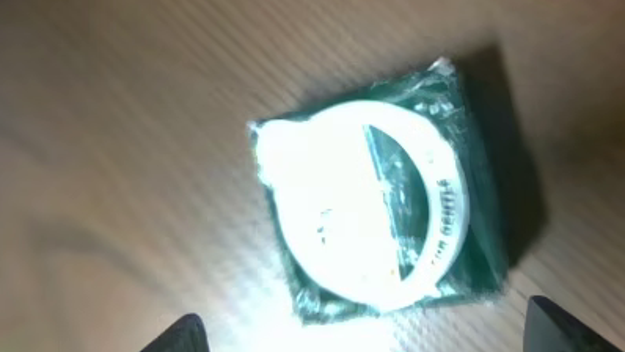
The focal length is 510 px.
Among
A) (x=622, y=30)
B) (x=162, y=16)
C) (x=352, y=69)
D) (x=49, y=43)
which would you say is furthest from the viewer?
(x=49, y=43)

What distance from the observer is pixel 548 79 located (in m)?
0.135

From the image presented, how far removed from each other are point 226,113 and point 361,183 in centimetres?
6.9

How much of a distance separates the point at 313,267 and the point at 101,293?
12.0 cm

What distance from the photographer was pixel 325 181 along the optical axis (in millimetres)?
137

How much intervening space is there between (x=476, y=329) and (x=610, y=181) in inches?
2.31

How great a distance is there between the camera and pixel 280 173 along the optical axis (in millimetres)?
143

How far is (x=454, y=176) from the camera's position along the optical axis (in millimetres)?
125

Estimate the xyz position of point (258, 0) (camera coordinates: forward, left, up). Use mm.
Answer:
(171, 18, 58)

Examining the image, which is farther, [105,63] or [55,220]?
[55,220]

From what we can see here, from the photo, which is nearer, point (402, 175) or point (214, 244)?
point (402, 175)

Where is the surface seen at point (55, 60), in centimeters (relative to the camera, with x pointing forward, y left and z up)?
(21.4, 10.4, 4.7)

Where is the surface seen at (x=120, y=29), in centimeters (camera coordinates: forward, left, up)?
(19.7, 7.2, 5.6)

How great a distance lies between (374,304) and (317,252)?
2.1 centimetres

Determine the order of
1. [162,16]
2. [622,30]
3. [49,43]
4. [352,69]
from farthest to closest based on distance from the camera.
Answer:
[49,43], [162,16], [352,69], [622,30]

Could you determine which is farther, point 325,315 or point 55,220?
point 55,220

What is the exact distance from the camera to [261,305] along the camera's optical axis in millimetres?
187

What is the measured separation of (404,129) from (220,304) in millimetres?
107

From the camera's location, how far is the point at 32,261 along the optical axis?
0.776 feet

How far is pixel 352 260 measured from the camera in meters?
0.137

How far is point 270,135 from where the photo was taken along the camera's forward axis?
0.145 meters

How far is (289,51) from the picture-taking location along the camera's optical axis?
0.168 m
